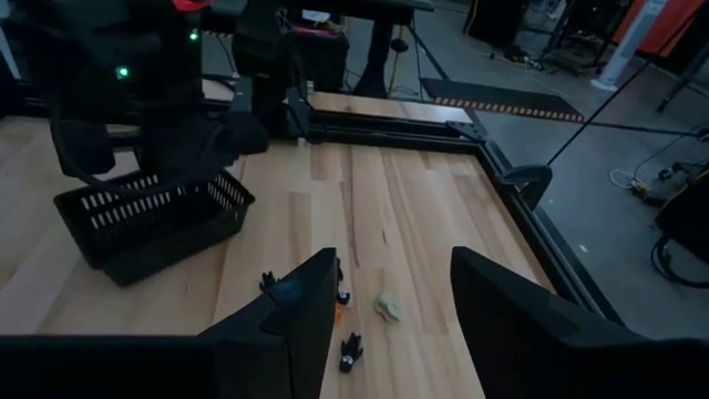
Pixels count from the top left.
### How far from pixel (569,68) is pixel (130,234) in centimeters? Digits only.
451

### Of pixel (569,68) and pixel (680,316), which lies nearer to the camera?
pixel (680,316)

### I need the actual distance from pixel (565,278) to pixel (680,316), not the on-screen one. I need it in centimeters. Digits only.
171

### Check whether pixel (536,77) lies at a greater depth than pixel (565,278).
yes

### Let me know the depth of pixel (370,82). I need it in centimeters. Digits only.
200

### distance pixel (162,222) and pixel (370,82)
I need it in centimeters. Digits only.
176

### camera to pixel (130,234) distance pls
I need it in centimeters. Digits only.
38

